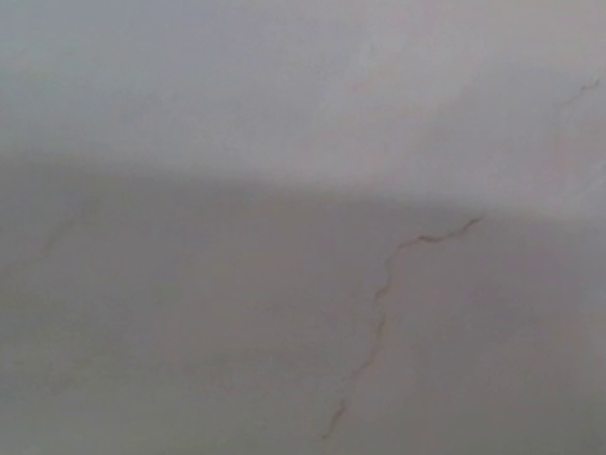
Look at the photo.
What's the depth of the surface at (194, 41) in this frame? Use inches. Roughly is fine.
I'd estimate 13 inches.
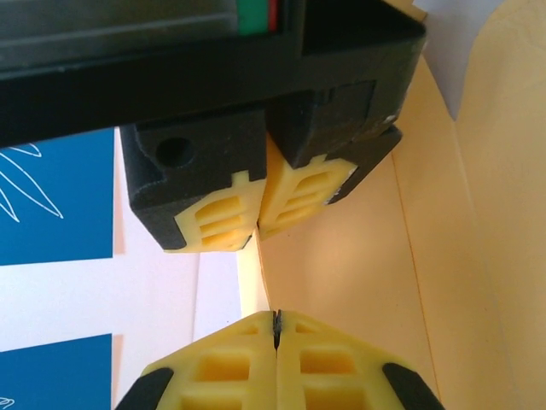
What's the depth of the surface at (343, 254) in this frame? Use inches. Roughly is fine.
I'd estimate 6 inches.
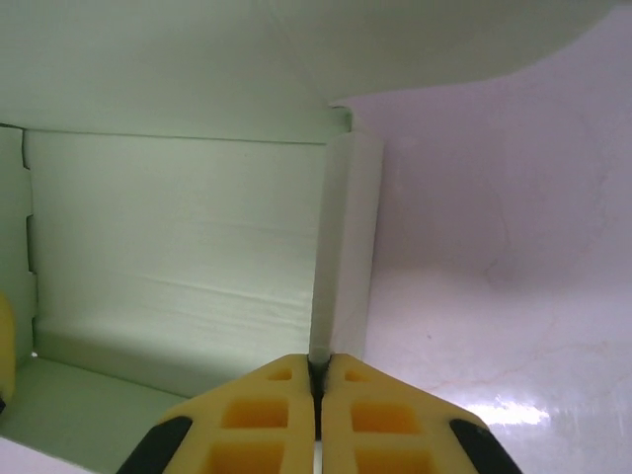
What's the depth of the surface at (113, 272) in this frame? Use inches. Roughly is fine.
I'd estimate 6 inches.
